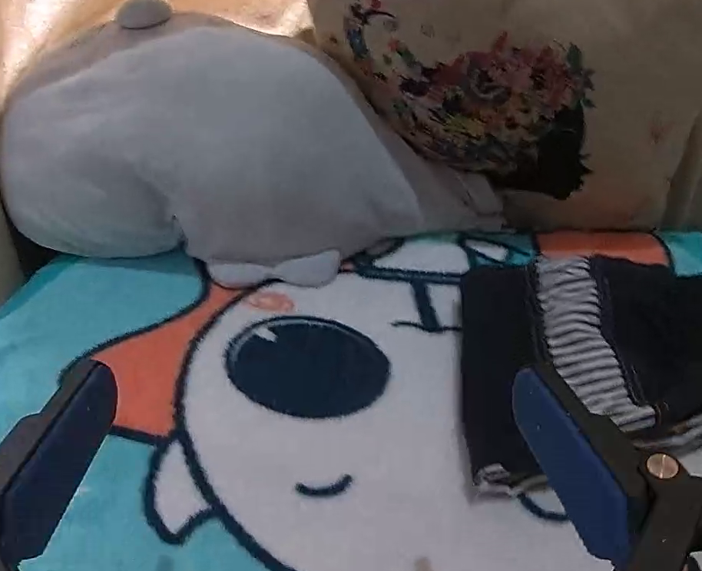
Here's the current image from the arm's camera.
Locate the blanket and estimate the distance from the camera (centimeters). If something is missing from the image, reply unknown. Answer: (320, 479), 22 cm
Compare the depth of the grey plush toy at (197, 141) and the spot at pixel (426, 183); which is closer to the camera? If something is missing from the image, reply unknown. Answer: the grey plush toy at (197, 141)
